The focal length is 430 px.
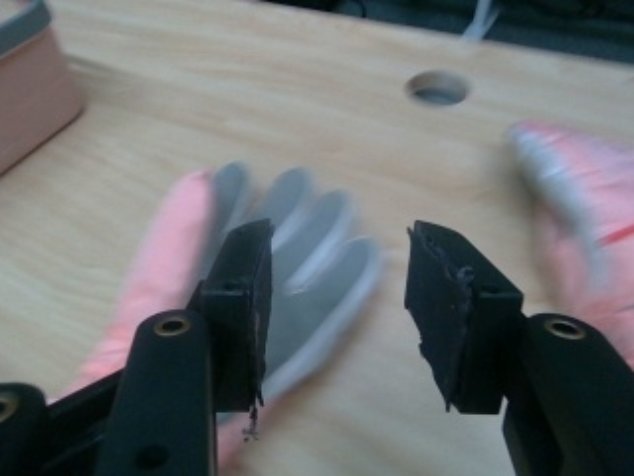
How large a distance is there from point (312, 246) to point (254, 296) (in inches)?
5.85

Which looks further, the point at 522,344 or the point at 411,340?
the point at 411,340

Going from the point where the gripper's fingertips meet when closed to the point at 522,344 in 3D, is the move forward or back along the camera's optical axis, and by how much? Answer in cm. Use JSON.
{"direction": "back", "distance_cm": 4.3}

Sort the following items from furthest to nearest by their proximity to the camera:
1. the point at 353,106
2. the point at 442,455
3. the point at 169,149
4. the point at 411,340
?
the point at 353,106
the point at 169,149
the point at 411,340
the point at 442,455

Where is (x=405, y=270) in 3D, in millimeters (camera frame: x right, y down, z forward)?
(50, 19, 247)

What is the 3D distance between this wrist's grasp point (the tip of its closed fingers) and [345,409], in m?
0.12

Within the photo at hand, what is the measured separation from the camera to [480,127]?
321 mm

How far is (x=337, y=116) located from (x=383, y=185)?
0.08 m

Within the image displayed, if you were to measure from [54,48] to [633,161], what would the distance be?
1.265 feet

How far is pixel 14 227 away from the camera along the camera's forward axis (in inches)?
11.03

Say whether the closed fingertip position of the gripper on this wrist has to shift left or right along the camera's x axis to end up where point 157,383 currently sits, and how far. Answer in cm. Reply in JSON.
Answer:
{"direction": "left", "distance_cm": 2.5}

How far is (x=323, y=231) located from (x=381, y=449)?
0.356 feet

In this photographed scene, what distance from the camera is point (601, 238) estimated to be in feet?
0.66

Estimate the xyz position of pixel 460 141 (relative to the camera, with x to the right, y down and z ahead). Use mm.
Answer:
(103, -69, 313)

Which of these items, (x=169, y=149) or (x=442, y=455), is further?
(x=169, y=149)

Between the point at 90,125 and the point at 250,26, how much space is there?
0.19 metres

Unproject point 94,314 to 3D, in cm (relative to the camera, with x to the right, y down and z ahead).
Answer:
(-12.6, 4.3, 23.7)

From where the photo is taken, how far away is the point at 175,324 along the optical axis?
7.0 centimetres

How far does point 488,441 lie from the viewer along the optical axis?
7.54 inches

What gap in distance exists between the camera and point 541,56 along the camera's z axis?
1.233 ft

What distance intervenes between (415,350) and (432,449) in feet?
0.15

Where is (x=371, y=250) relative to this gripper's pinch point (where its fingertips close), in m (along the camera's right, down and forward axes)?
(0.024, 0.000, 0.114)

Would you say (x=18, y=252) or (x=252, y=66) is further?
(x=252, y=66)

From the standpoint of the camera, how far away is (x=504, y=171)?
293mm

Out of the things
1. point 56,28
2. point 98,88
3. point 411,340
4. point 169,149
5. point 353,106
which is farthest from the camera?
point 56,28

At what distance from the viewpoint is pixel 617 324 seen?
0.19 metres

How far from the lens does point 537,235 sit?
0.26 m
